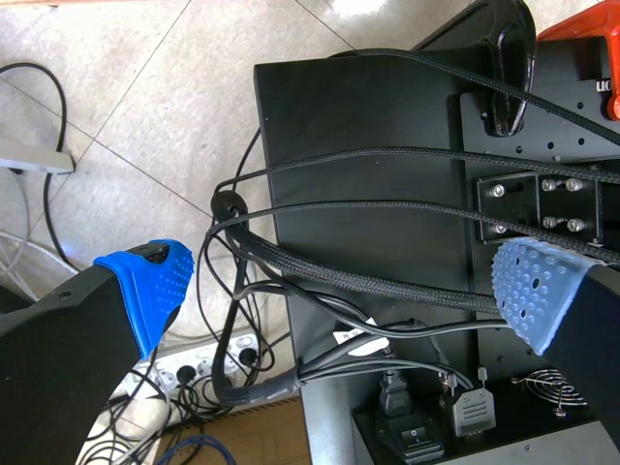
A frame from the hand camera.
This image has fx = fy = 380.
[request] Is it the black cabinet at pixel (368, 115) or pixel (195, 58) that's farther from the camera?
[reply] Pixel (195, 58).
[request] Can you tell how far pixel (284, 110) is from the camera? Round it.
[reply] About 29 centimetres.
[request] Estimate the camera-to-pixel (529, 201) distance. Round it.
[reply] Approximately 30 centimetres.
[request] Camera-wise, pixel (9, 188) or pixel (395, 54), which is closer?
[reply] The nearer one is pixel (395, 54).
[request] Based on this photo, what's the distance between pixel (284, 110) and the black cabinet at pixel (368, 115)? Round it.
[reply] 7 centimetres or so.
